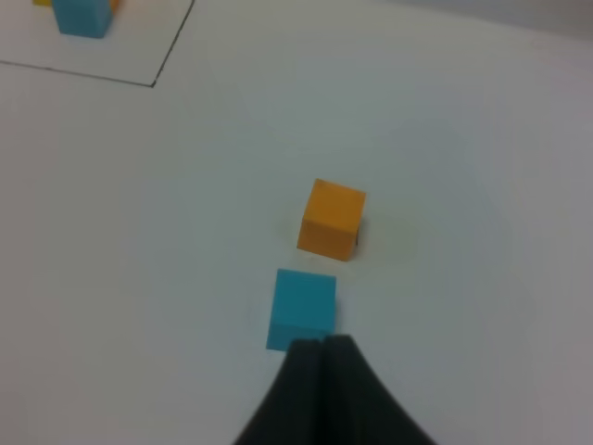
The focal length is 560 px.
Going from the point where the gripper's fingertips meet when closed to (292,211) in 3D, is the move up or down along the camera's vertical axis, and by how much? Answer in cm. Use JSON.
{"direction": "up", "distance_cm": 3.9}

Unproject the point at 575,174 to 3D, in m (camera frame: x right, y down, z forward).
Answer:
(0.251, -0.044, 0.516)

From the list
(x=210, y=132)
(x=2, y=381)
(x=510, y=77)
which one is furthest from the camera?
(x=510, y=77)

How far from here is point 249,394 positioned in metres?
0.356

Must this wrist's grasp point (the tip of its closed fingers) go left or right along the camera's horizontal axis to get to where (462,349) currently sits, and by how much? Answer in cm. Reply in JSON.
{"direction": "right", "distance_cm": 11.1}

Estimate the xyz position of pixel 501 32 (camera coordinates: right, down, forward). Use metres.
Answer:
(0.230, -0.216, 0.646)

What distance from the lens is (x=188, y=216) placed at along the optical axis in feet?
1.424

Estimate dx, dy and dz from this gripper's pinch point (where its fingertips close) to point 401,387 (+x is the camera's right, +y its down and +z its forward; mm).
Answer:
(65, 78, 251)

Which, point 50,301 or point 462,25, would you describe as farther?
point 462,25

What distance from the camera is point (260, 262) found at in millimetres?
417

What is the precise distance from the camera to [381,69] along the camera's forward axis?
577 millimetres

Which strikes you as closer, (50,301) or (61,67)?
(50,301)

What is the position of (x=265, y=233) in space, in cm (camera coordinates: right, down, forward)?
(-2.6, 0.7, 43.4)

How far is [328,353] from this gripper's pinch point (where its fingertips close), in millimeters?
15

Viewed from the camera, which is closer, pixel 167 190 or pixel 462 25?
pixel 167 190

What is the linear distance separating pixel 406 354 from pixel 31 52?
0.424 m

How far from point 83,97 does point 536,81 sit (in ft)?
1.476

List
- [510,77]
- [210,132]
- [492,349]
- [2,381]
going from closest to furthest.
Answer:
[2,381], [492,349], [210,132], [510,77]

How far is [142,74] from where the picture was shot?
1.717 ft

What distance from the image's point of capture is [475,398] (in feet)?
1.226

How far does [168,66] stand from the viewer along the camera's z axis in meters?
0.537

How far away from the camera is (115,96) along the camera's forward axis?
50.3cm

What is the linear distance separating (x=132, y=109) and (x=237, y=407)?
0.279 m

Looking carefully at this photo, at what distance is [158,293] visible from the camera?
391 millimetres

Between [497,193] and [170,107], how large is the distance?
296mm

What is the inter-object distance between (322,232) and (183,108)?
191mm

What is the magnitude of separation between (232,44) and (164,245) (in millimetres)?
252
